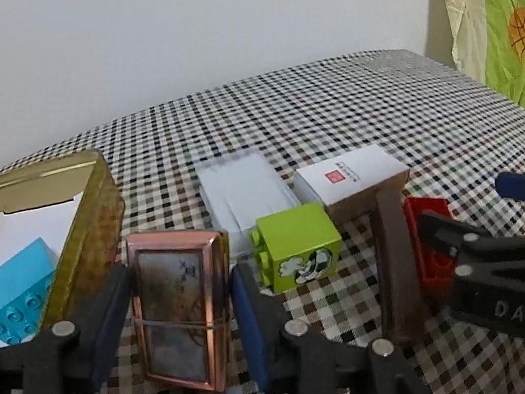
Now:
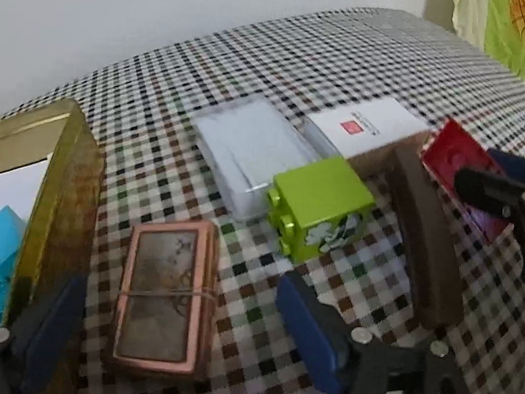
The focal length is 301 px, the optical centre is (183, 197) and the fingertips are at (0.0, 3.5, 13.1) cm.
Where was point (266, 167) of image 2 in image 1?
[255, 212]
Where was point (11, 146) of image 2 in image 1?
[41, 187]
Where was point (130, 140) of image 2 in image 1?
[143, 186]
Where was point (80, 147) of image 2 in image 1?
[104, 191]
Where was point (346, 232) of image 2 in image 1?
[318, 266]
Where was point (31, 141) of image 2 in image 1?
[60, 183]
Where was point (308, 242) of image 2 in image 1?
[283, 273]
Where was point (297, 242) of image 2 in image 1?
[273, 274]
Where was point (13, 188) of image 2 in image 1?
[42, 223]
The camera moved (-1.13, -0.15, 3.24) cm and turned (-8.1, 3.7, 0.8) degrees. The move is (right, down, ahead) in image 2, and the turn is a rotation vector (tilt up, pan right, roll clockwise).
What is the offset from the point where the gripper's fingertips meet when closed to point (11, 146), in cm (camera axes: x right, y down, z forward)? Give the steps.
In image 1: (41, 187)
Lens distortion: too large to triangulate
Depth ≈ 22.9 cm
Right of the camera ≈ -14.9 cm
Down from the camera ≈ -4.4 cm
From the fingertips = (right, down, depth) − fingertips = (-14.9, -4.4, 22.9) − (0.0, 3.5, 13.1) = (-14.9, -7.9, 9.8) cm
Between the fingers? no
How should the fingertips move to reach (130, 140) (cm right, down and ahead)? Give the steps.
In image 1: (143, 186)
Lens distortion: small
Without the rotation = (143, 186) rotated by (8.1, -3.7, -0.8) degrees = (122, 143)
Shift in x = 122 − 130 = -8 px, too small to triangulate
Depth ≈ 23.8 cm
Right of the camera ≈ -4.2 cm
Down from the camera ≈ -4.7 cm
From the fingertips = (right, down, depth) − fingertips = (-4.2, -4.7, 23.8) − (0.0, 3.5, 13.1) = (-4.2, -8.2, 10.7) cm
Between the fingers? no
